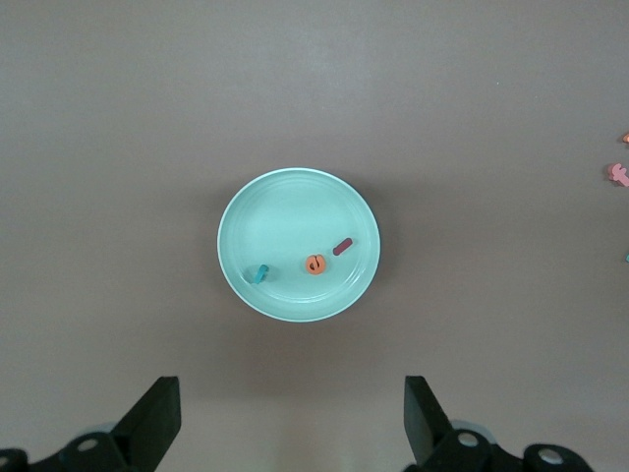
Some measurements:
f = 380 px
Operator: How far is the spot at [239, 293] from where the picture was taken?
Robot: 480 millimeters
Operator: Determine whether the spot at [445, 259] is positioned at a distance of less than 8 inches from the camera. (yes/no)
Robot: no
